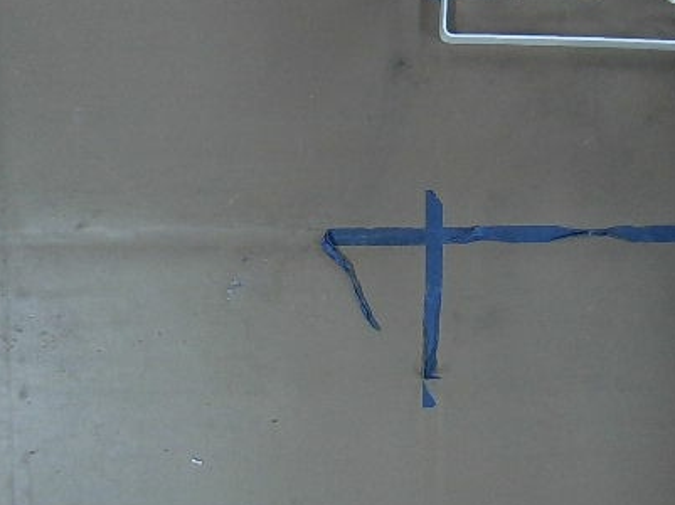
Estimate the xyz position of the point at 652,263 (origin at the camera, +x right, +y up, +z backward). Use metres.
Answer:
(0.184, -0.007, -0.466)

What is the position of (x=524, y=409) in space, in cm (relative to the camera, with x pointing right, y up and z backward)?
(11.1, -9.4, -46.5)

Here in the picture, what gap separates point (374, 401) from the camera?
0.464 m

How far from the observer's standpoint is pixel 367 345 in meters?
0.463

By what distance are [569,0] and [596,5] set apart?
16 millimetres

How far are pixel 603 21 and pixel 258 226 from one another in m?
0.230

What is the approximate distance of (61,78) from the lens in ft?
1.500

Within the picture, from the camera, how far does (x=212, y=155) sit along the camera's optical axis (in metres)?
0.460

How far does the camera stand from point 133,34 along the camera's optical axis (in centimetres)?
45.8

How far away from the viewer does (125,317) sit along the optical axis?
0.460m

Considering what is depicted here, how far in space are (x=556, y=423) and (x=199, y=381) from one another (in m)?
0.215

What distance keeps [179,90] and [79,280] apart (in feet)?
0.412

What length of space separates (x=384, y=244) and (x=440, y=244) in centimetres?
3.3

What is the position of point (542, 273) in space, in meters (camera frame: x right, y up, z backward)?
(0.121, -0.013, -0.465)

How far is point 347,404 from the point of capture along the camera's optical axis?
46.3cm

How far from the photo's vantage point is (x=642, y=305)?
1.530ft

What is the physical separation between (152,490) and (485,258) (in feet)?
0.798

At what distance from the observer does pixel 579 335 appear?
1.528 ft
